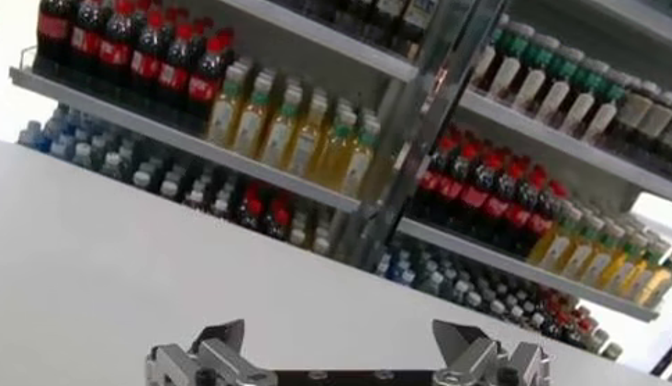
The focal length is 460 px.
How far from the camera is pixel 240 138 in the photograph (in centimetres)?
113.8

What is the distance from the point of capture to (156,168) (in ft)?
4.032

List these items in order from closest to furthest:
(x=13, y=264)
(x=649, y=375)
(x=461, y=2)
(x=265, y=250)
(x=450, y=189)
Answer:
1. (x=13, y=264)
2. (x=265, y=250)
3. (x=649, y=375)
4. (x=461, y=2)
5. (x=450, y=189)

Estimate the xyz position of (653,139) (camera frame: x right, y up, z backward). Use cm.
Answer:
(85.3, 14.2, -126.0)

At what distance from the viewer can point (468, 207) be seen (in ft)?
4.121

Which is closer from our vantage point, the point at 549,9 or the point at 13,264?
the point at 13,264

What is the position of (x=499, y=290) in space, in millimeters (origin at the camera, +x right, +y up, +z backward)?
(517, -312, -1454)

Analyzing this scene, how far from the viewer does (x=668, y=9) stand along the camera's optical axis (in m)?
1.153

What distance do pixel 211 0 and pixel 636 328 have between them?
2184 mm

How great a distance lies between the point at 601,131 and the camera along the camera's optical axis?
1.246 metres

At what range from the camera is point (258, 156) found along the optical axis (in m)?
1.169

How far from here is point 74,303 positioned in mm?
398

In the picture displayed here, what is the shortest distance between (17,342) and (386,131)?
0.969 meters

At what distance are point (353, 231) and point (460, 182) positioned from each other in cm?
31.4

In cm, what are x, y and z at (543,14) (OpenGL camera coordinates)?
(60.0, 51.5, -136.4)

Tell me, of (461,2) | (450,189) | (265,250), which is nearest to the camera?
(265,250)

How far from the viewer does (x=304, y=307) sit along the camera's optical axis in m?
0.547

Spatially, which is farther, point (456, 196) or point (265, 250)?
point (456, 196)

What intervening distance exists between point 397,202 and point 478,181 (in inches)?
10.57

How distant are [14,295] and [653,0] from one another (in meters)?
1.396

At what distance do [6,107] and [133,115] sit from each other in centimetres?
84.2

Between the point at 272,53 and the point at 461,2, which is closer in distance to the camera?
the point at 461,2

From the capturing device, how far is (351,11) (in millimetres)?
1105
